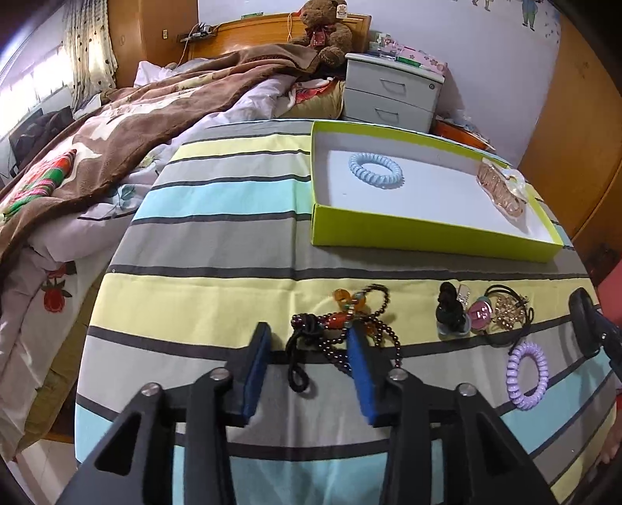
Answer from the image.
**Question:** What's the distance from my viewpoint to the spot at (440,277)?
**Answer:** 15.1 cm

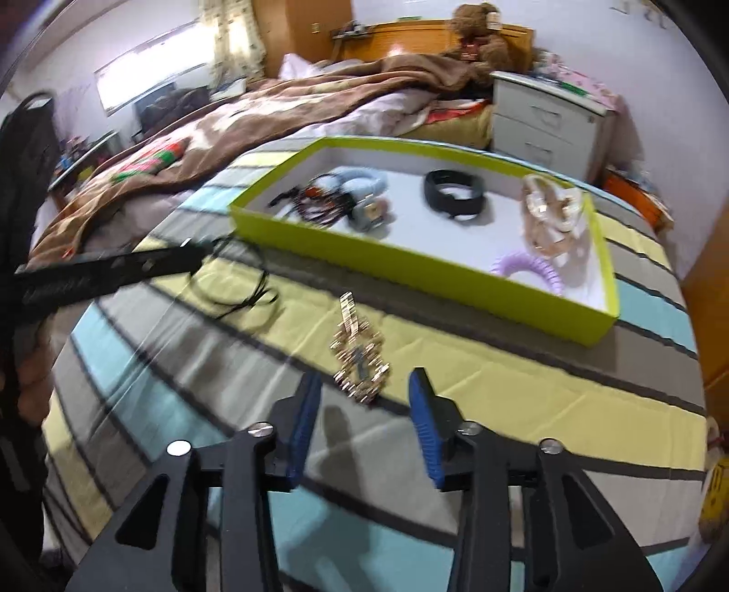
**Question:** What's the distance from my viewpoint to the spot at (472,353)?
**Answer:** 13.9 cm

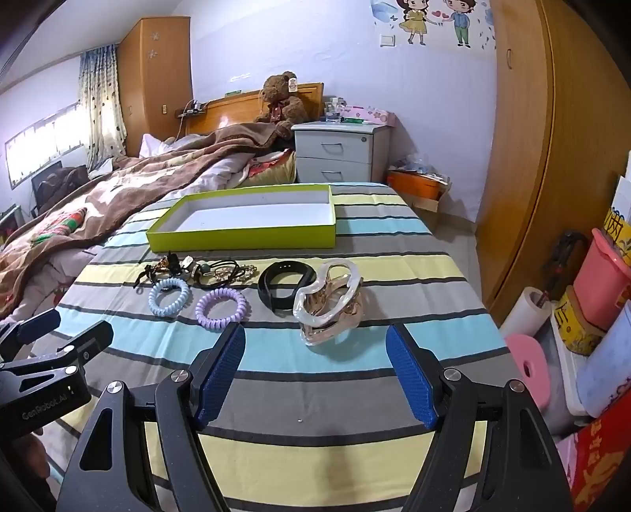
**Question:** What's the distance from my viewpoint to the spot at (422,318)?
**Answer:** 21.0 cm

